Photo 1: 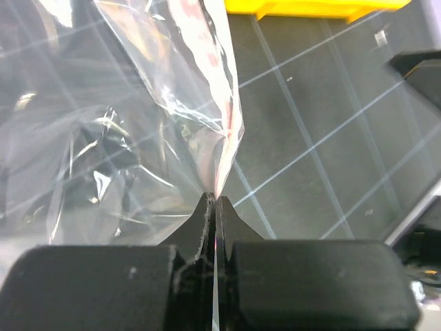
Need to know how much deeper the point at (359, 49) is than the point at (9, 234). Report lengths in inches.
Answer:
6.5 inches
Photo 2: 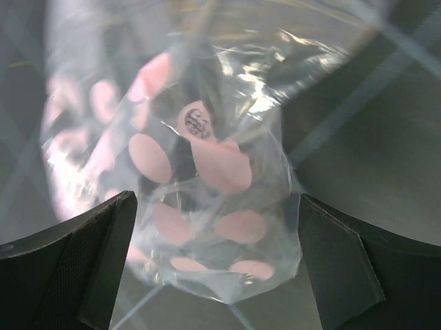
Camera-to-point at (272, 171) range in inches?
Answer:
7.4 inches
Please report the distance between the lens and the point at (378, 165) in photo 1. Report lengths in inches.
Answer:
15.4 inches
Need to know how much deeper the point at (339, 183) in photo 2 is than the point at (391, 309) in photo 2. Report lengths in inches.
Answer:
4.2 inches
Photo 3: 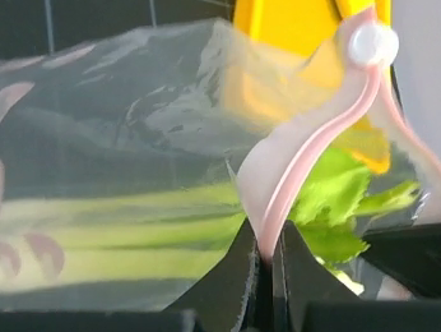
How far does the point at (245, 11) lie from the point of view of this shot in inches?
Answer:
22.2 inches
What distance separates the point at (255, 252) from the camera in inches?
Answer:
4.8 inches
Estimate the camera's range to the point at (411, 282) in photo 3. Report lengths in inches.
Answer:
9.5 inches
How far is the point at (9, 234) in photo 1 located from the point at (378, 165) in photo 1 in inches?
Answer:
17.3 inches
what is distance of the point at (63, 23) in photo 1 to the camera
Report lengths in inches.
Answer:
8.9 inches
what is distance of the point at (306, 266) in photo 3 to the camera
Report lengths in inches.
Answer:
4.1 inches
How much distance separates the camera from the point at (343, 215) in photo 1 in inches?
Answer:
14.3 inches
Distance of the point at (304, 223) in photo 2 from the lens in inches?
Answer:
5.2 inches
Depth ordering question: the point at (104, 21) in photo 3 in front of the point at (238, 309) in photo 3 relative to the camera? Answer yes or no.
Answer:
No
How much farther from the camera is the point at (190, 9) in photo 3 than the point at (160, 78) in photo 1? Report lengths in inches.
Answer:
12.4 inches
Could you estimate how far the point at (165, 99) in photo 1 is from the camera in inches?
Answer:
10.1 inches
